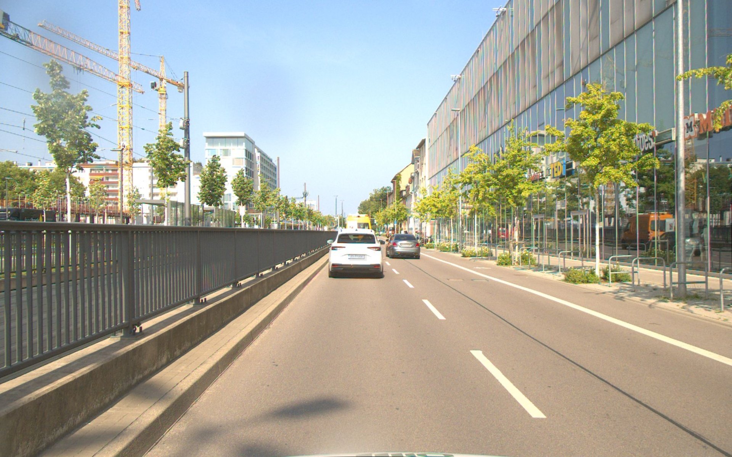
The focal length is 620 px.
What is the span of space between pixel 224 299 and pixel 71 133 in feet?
41.8

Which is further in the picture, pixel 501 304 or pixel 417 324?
pixel 501 304

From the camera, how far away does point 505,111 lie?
46361 mm

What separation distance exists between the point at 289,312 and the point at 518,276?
43.0 feet

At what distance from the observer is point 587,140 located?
19.6m

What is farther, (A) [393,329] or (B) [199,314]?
(A) [393,329]

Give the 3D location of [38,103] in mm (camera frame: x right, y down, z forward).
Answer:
(-10607, -3673, 19598)

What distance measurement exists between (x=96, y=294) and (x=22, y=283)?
3.64ft

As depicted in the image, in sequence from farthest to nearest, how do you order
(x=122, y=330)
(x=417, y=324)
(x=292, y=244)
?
(x=292, y=244), (x=417, y=324), (x=122, y=330)

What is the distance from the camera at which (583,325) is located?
10.5 metres

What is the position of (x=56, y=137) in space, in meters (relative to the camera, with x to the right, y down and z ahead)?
(-9.67, -2.56, 18.87)

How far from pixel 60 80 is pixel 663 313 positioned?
1791 centimetres

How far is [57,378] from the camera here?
4.07 m

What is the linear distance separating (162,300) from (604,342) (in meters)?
6.07

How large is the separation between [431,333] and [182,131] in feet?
91.1

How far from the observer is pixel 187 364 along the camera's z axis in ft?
20.8

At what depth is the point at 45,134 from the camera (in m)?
18.8

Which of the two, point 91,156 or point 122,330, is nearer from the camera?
point 122,330

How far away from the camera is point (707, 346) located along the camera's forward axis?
875 centimetres

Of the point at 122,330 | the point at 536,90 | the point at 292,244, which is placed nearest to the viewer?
the point at 122,330

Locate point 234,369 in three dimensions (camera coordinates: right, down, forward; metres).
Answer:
(-1.53, 1.54, 6.85)

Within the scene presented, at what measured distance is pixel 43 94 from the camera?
755 inches

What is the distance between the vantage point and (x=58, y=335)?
4313 millimetres
